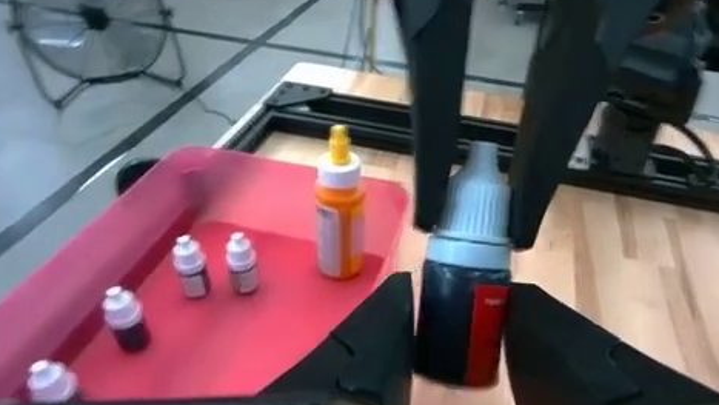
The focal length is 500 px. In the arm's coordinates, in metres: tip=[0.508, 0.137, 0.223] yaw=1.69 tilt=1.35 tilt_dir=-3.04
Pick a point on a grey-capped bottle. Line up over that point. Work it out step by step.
Grey-capped bottle: at (464, 271)
Spot straight below the gripper: (464, 297)
Gap right in the image ≈ -0.002 m
Gap up in the image ≈ -0.007 m, ignoring height (the point only appears above the landing spot because of the viewpoint)
Image right, in the arm's axes = (cos(yaw), sin(yaw)) = (cos(1.69), sin(1.69)) = (-0.119, 0.993)
Image up, in the arm's axes = (-sin(yaw), cos(yaw)) = (-0.993, -0.119)
Move = gap right × image right + gap up × image up = -0.002 × (-0.119, 0.993) + (-0.007) × (-0.993, -0.119) = (0.007, -0.001) m
Target = tip + move = (0.508, 0.137) + (0.007, -0.001) = (0.515, 0.136) m
Length of the move = √(0.007² + (-0.001)²) = 0.007 m
Lined up before the move (within 0.02 m)? 0.007 < 0.02, so yes
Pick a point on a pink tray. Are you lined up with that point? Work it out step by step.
Pink tray: at (254, 321)
Spot straight below the gripper: (464, 297)
Gap right in the image ≈ -0.111 m
Gap up in the image ≈ 0.165 m, ignoring height (the point only appears below the landing spot because of the viewpoint)
Image right, in the arm's axes = (cos(yaw), sin(yaw)) = (cos(1.69), sin(1.69)) = (-0.119, 0.993)
Image up, in the arm's axes = (-sin(yaw), cos(yaw)) = (-0.993, -0.119)
Move = gap right × image right + gap up × image up = -0.111 × (-0.119, 0.993) + 0.165 × (-0.993, -0.119) = (-0.151, -0.130) m
Target = tip + move = (0.508, 0.137) + (-0.151, -0.130) = (0.357, 0.007) m
Length of the move = √((-0.151)² + (-0.130)²) = 0.199 m
Lined up (within 0.02 m)? 0.199 ≥ 0.02, so no
